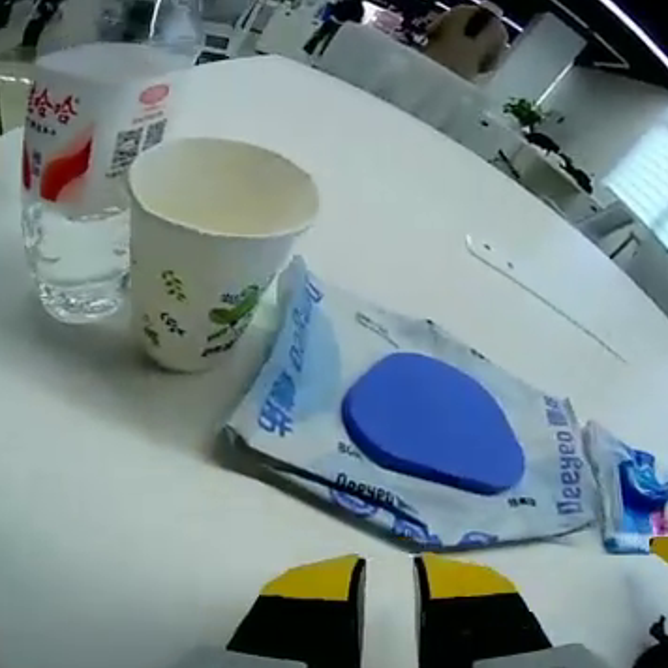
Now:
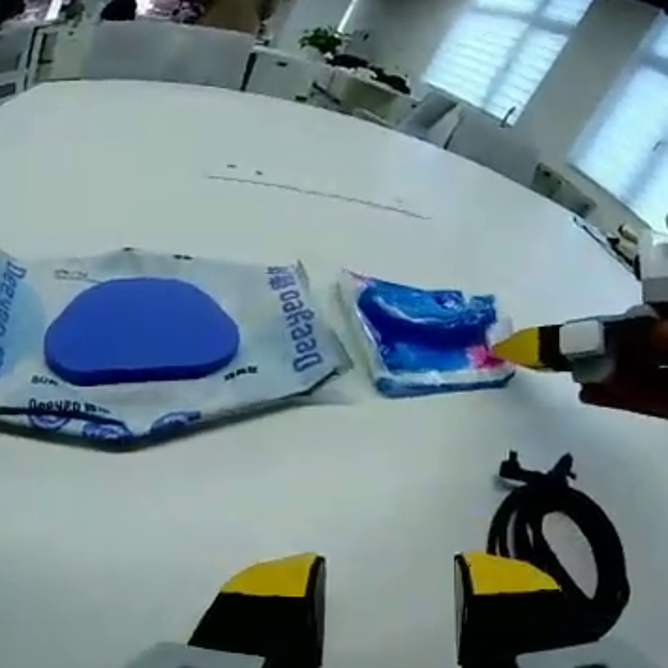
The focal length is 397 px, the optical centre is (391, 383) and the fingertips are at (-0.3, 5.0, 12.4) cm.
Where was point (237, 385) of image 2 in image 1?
[521, 515]
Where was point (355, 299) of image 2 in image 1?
[613, 462]
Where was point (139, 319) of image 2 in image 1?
[445, 415]
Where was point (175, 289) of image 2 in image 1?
[471, 389]
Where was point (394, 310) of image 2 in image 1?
[634, 480]
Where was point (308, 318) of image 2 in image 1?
[578, 466]
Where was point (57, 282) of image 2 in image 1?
[357, 327]
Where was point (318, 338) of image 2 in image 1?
[582, 489]
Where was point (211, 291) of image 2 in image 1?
[501, 404]
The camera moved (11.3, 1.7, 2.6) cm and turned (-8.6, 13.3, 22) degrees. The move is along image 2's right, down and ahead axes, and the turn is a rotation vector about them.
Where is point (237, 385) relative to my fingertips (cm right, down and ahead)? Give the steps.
In image 1: (521, 515)
Lens distortion: too large to triangulate
Depth by eye ≈ 18.7 cm
Right of the camera ≈ -7.6 cm
Down from the camera ≈ 0.1 cm
Offset = (right, down, depth) − fingertips = (-7.6, 0.1, 18.7) − (-0.3, 5.0, 12.4) = (-7.3, -4.9, 6.3) cm
Between the fingers? no
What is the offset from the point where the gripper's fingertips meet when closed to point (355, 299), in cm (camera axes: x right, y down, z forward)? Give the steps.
In image 1: (613, 462)
Lens distortion: too large to triangulate
Depth by eye ≈ 24.3 cm
Right of the camera = (x − centre x) × depth ÷ focal length = (355 − 391) × 24.3 ÷ 397 = -2.2 cm
Down from the camera = (y − centre y) × depth ÷ focal length = (299 − 383) × 24.3 ÷ 397 = -5.1 cm
Offset = (right, down, depth) − fingertips = (-2.2, -5.1, 24.3) − (-0.3, 5.0, 12.4) = (-1.9, -10.1, 11.9) cm
Between the fingers? no
